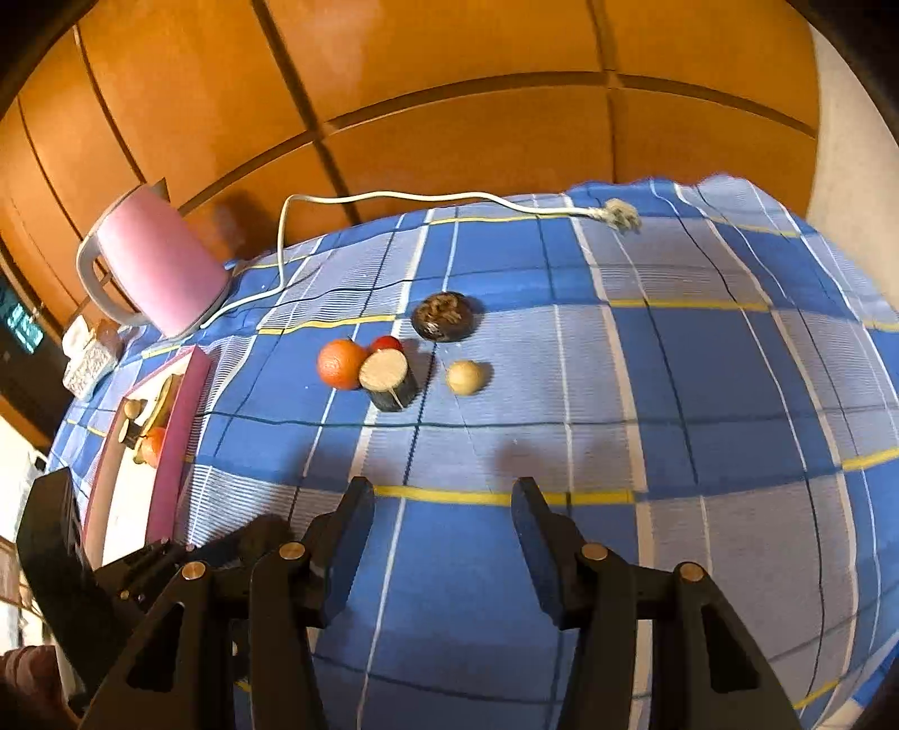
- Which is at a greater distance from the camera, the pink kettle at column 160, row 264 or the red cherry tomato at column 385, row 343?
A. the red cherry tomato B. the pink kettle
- B
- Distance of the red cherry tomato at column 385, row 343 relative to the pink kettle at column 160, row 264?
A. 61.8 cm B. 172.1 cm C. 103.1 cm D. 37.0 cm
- D
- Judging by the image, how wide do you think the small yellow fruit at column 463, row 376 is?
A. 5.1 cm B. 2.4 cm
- B
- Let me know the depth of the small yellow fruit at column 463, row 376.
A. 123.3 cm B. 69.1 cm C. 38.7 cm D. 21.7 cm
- D
